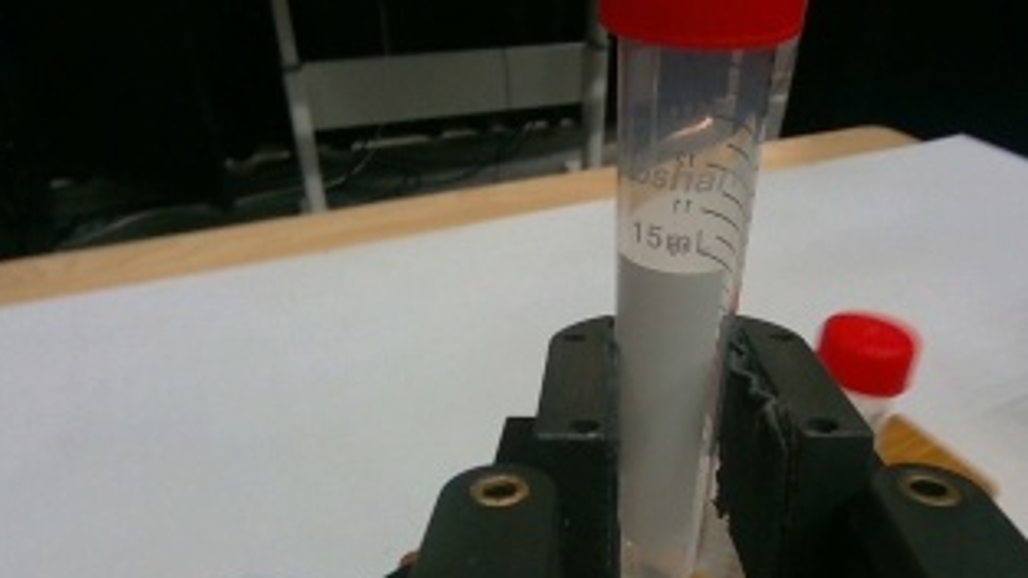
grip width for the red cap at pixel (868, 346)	19 mm
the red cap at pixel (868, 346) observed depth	148 mm
